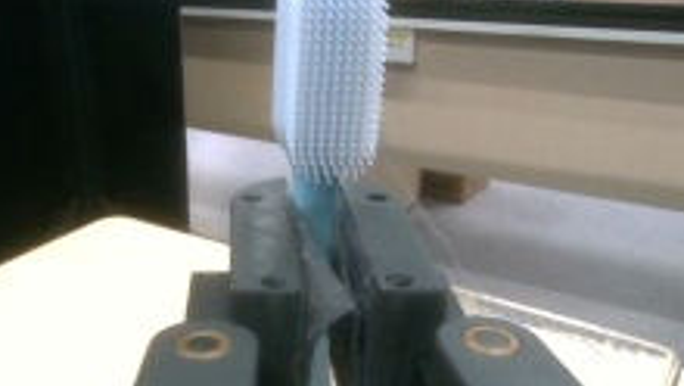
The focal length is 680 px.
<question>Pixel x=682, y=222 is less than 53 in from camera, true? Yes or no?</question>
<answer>no</answer>
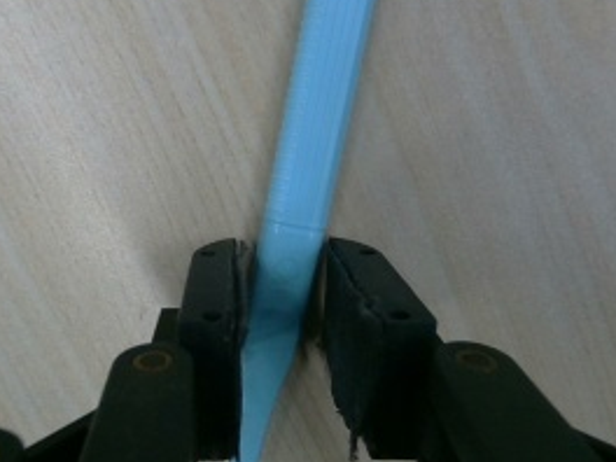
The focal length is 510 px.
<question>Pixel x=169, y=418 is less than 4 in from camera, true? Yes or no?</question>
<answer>yes</answer>
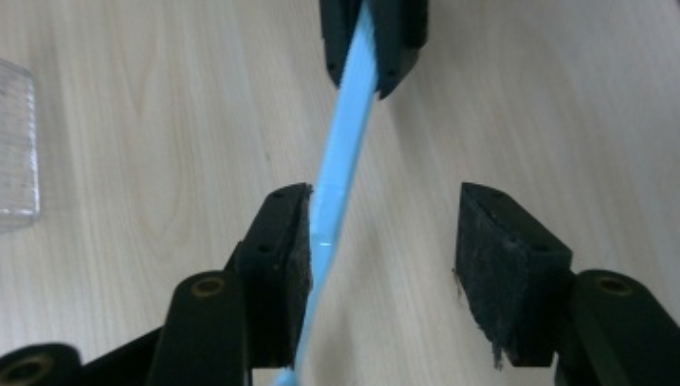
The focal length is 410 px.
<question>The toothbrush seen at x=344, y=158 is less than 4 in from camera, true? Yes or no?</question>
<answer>no</answer>
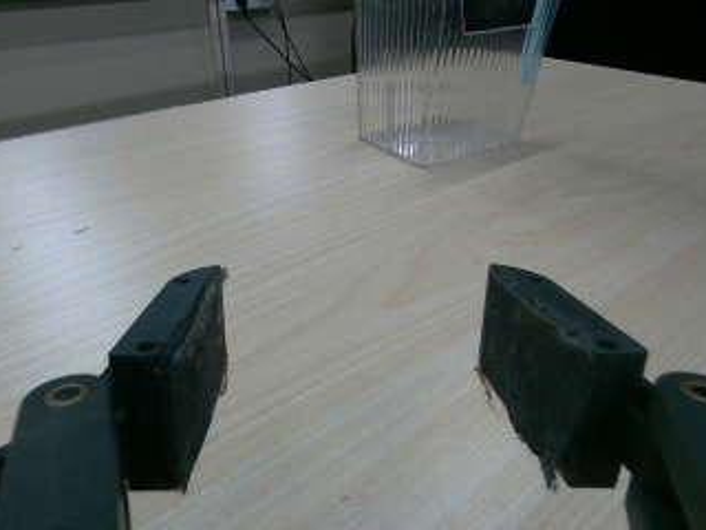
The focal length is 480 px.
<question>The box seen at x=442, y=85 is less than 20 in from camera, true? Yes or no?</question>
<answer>yes</answer>
